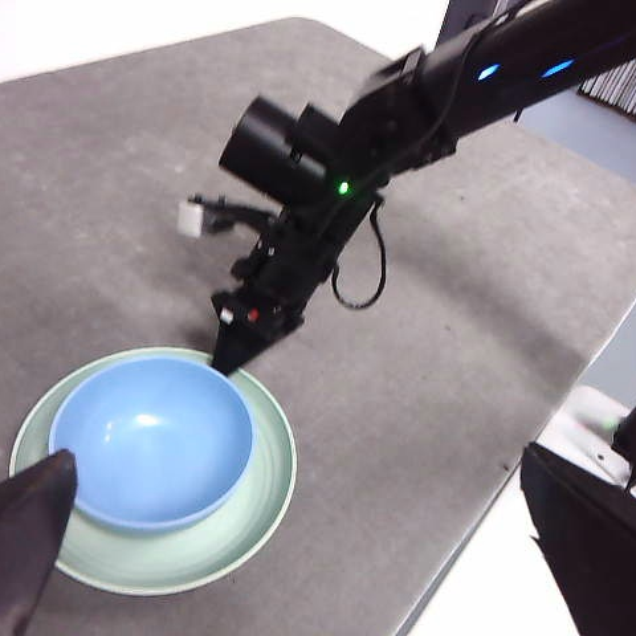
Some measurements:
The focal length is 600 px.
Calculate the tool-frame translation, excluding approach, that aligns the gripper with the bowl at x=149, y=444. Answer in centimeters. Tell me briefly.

Go 12.0 centimeters to the left and 18.5 centimeters down.

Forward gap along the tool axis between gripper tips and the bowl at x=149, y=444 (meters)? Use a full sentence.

The approach-axis offset between the TCP and the bowl at x=149, y=444 is 0.300 meters.

